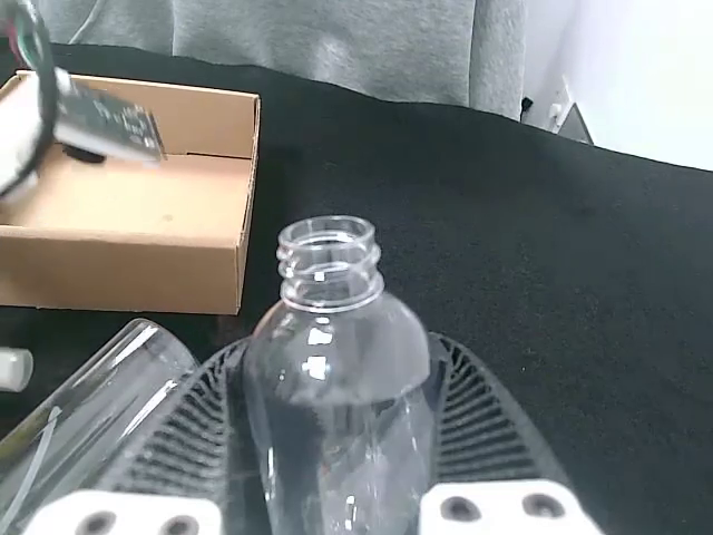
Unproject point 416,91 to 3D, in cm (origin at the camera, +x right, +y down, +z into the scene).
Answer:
(6.1, -15.8, 46.6)

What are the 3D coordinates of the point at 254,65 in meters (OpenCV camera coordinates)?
(-0.089, -0.184, 0.469)

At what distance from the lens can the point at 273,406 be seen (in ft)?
0.353

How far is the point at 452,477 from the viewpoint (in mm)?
86

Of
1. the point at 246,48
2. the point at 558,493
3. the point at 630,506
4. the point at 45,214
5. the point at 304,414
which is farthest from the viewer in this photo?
the point at 246,48

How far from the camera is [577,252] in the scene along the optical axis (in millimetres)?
323

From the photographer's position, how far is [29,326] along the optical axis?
0.261 meters

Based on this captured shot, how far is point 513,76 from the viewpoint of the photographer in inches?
19.00

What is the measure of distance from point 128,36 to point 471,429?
19.76 inches

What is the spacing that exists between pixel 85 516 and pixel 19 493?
0.550 ft

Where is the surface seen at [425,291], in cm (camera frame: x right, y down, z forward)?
(4.4, 1.7, 29.5)

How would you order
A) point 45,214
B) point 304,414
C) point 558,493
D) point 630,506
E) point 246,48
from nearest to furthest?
1. point 558,493
2. point 304,414
3. point 630,506
4. point 45,214
5. point 246,48

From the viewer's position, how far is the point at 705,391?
10.31 inches

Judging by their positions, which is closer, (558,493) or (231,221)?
(558,493)

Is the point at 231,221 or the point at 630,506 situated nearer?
the point at 630,506

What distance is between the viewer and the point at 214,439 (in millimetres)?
95

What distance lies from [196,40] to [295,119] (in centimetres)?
13.4

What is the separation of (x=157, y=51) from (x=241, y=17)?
9.5cm

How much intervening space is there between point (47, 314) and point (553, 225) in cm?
30.9

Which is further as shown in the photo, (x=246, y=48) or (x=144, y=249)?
(x=246, y=48)

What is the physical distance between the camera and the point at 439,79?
1.508 feet

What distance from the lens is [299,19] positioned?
0.432m

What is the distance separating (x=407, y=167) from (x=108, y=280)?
8.60 inches
